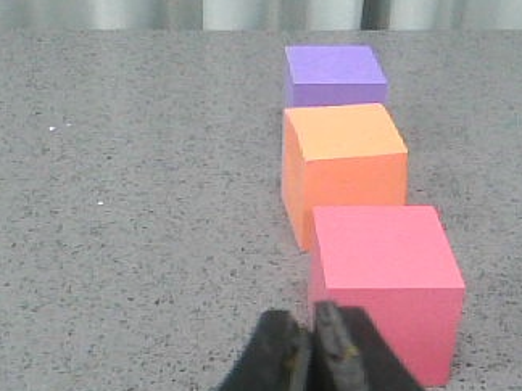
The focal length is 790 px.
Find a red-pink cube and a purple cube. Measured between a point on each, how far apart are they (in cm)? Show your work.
Red-pink cube: pixel (384, 261), depth ~ 34.5 cm
Purple cube: pixel (324, 73), depth ~ 50.9 cm
Gap in the image plane ~ 10.7 cm
Depth gap = 50.9 - 34.5 = 16.4 cm
Straight-line distance = sqrt(gap in the image plane**2 + depth gap**2) = sqrt(10.7**2 + 16.4**2) = 19.6 cm
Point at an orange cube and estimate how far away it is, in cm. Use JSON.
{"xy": [345, 152], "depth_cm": 42.1}
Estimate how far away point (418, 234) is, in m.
0.363
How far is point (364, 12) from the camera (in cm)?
75.7
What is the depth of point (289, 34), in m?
0.715
